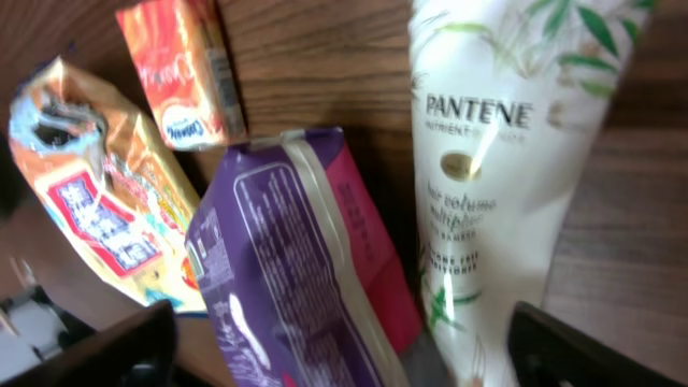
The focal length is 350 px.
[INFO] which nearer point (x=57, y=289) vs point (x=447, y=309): Point (x=447, y=309).
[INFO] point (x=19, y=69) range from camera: 13.1 in.
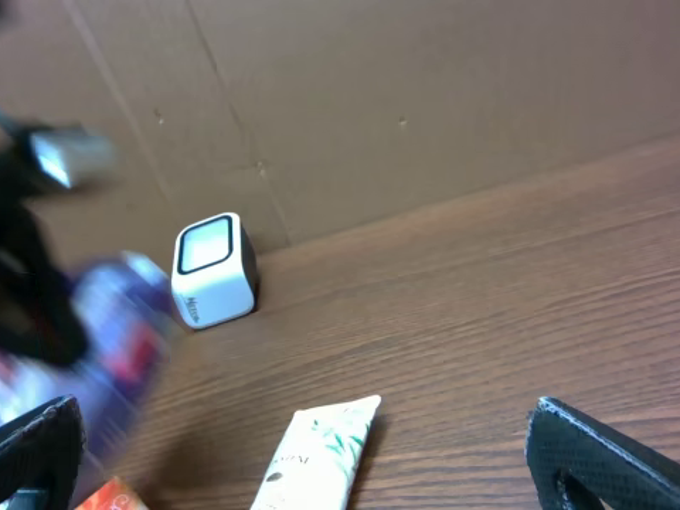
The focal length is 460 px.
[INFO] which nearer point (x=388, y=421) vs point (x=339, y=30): Point (x=388, y=421).
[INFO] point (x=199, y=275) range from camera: 20.3 in.
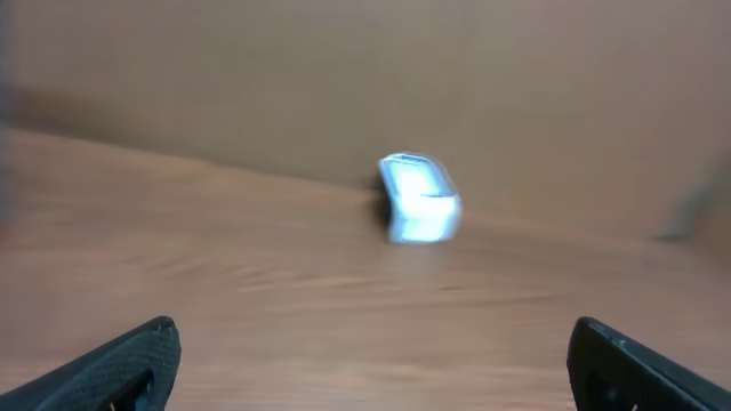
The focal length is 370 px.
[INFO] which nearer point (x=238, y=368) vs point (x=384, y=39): Point (x=238, y=368).
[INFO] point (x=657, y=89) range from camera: 27.5 in.
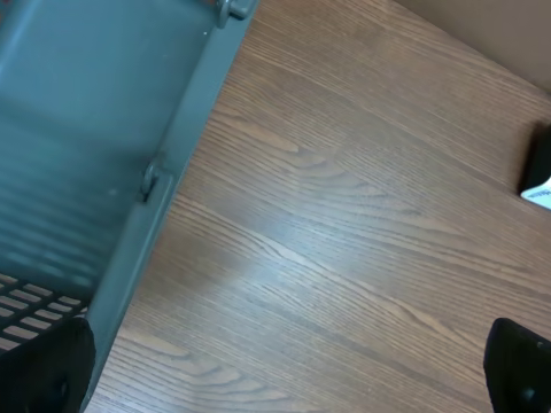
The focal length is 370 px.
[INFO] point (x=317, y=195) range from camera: 19.0 in.
